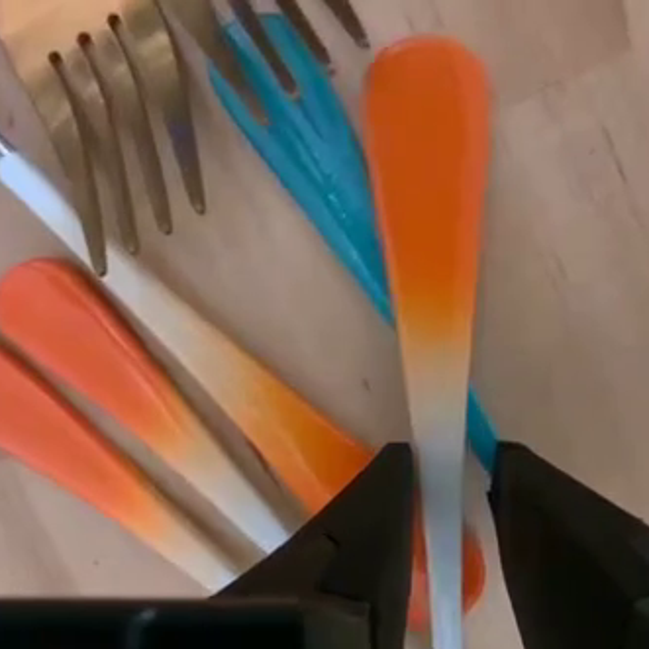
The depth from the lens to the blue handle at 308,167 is 0.099 meters.
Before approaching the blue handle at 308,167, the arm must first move 0.025 meters left and 0.048 meters up.
